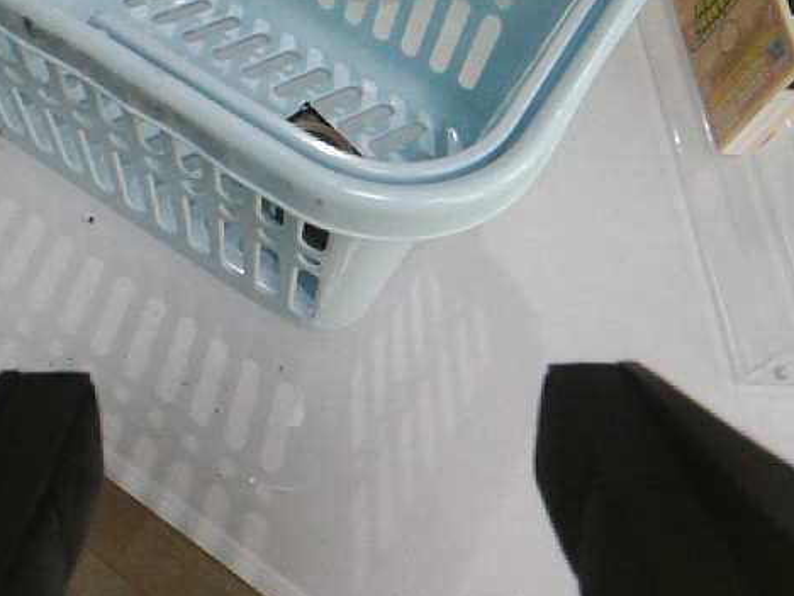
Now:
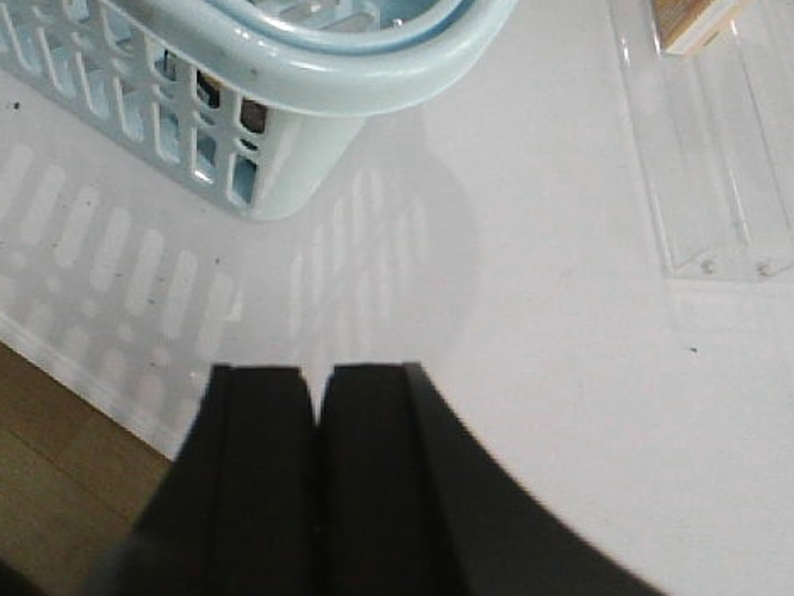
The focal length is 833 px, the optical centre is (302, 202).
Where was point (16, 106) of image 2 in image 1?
[89, 220]
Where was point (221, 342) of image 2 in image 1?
[284, 452]
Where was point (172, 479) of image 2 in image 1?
on the gripper
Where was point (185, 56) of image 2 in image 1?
[253, 187]
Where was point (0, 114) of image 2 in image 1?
[75, 229]
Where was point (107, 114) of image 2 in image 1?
[175, 229]
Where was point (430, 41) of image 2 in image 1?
[485, 168]
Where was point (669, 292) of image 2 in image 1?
[741, 399]
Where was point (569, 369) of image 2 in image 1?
hidden
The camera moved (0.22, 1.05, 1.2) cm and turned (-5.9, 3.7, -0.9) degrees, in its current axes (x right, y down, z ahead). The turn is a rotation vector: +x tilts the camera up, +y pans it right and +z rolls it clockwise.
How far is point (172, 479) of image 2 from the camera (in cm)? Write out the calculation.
Same point in image 1: it moves with the camera, so can't triangulate
Depth by eye ≈ 8.8 cm
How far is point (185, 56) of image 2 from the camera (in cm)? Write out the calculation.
Same point in image 1: (253, 187)
Lens distortion: small
Without the rotation = (253, 187) rotated by (5.9, -3.7, 0.9) degrees = (199, 99)
Parallax in y = 99 - 56 = 43 px
Pixels from centre = 99 - 202 = -103 px
Depth = (focal length * move down - pixels from centre * move ahead) / parallax = (833 * 1.05 - (-103) * 1.2) / 43 = (874.65 - (-123.6)) / 43 = 998.25 / 43 = 23.2 cm
